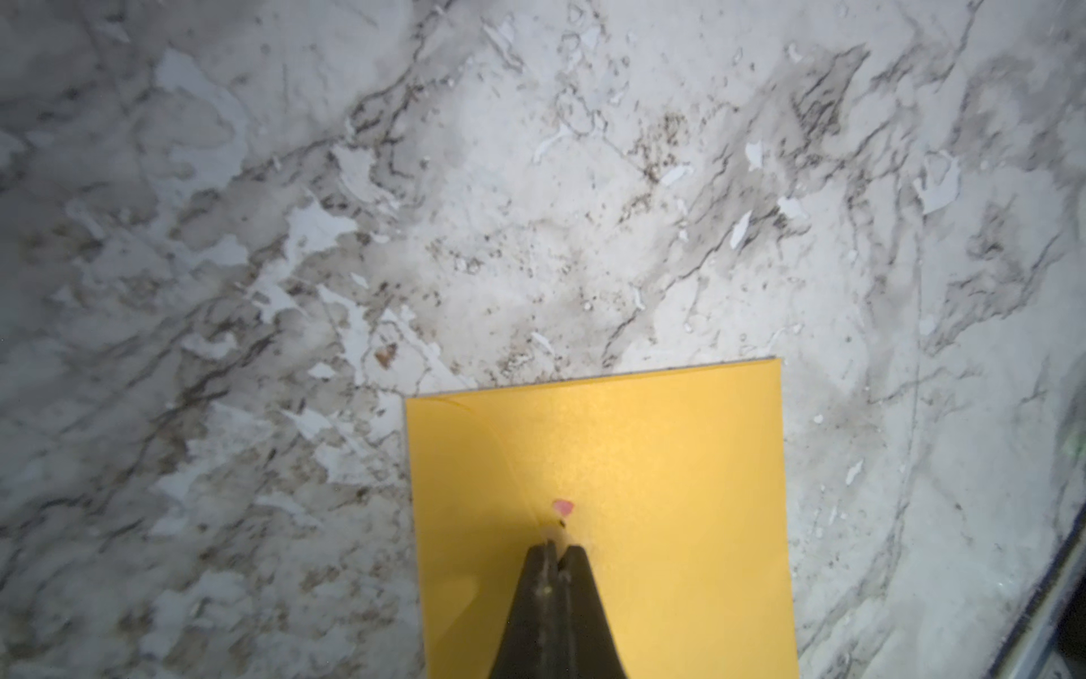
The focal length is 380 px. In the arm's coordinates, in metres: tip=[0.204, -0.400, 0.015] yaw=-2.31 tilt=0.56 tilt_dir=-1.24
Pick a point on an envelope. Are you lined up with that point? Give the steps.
Envelope: at (599, 471)
Where the gripper would land: (544, 554)
Error right in the picture ≈ 0.015 m
Error up in the picture ≈ 0.019 m
Picture right, in the arm's axes = (cos(yaw), sin(yaw)) = (cos(-2.31), sin(-2.31)) = (-0.674, -0.739)
Picture up, in the arm's axes = (-sin(yaw), cos(yaw)) = (0.739, -0.674)
Move = error right × picture right + error up × picture up = 0.015 × (-0.674, -0.739) + 0.019 × (0.739, -0.674) = (0.004, -0.024) m
New position = tip + move = (0.204, -0.400) + (0.004, -0.024) = (0.208, -0.424) m
Length of the move = √(0.004² + (-0.024)²) = 0.024 m
Lined up (within 0.02 m)? 0.024 ≥ 0.02, so no
